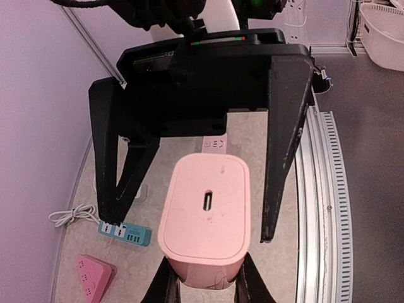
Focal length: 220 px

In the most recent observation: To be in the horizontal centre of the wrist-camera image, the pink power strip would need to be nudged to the right.
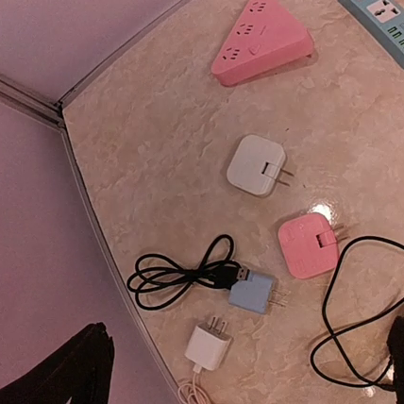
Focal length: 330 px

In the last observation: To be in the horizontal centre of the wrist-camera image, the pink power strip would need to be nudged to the left.
